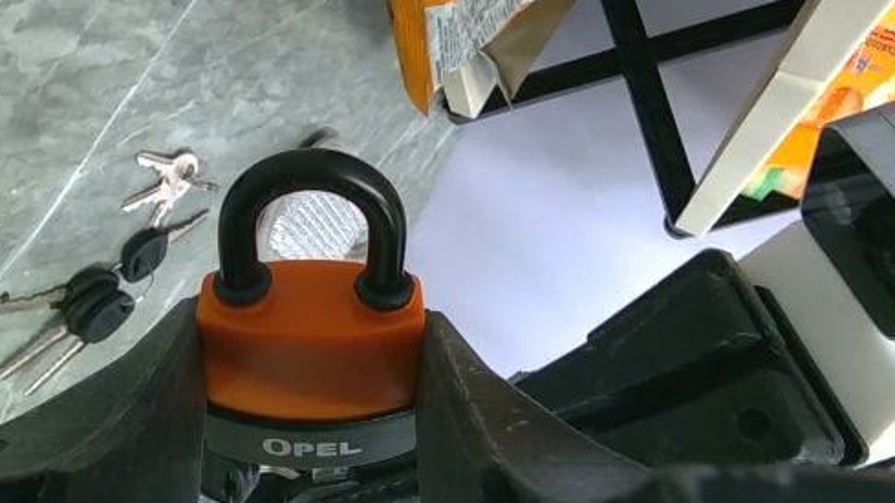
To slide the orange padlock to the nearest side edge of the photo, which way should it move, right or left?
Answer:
left
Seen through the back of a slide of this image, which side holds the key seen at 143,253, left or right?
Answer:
right
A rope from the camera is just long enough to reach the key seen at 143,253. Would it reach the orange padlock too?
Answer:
yes
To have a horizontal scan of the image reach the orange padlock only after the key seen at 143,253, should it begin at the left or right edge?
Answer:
left
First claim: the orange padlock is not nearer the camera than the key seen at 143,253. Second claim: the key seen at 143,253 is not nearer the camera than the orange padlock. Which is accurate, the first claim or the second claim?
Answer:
the second claim
